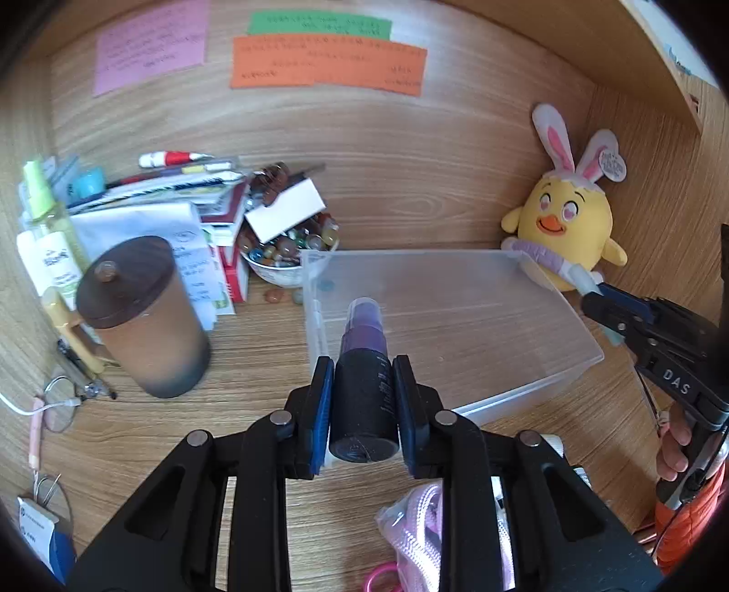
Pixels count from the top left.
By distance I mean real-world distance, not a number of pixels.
Operator: Say how far the spot at pixel 243,367 is from the spot at pixel 340,283. Tell me briefly.
Robot: They're about 4.8in apart.
Operator: Let me know the depth of the spot at pixel 243,367. Tell me briefly.
Robot: About 9.1in from the camera.
Operator: Tell me the distance between the spot at pixel 269,448 and the spot at pixel 341,248. Tell me briefly.
Robot: Straight line: 13.2in.
Operator: I'd like to know which is nearer the camera: the spot at pixel 374,63 or the spot at pixel 341,248. Tell me briefly.
Robot: Going with the spot at pixel 374,63.
Operator: Given 1.6in, is the spot at pixel 269,448 nearer the camera than that?
Robot: No.
Operator: Could you tell me how far apart the spot at pixel 483,296 and the spot at pixel 404,262 really are? Tell me briefly.
Robot: It comes to 5.3in.
